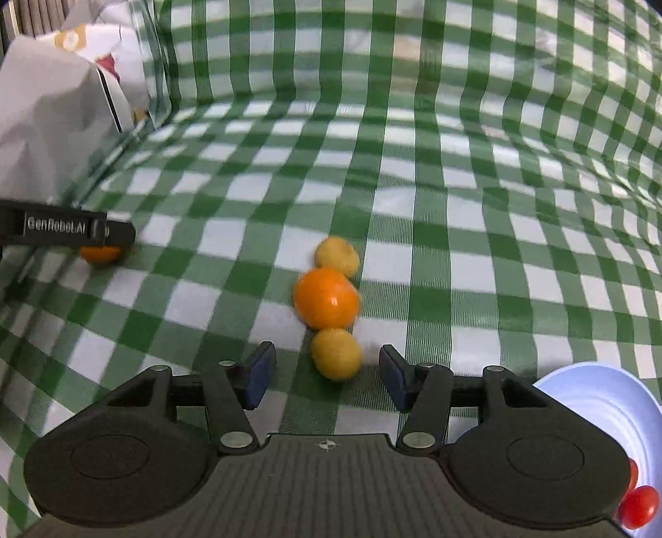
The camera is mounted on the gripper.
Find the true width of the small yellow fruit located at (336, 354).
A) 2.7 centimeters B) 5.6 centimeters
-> A
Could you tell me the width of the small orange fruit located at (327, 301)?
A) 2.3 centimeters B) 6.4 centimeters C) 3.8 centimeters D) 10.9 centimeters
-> C
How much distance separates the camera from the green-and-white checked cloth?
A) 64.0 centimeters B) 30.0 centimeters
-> B
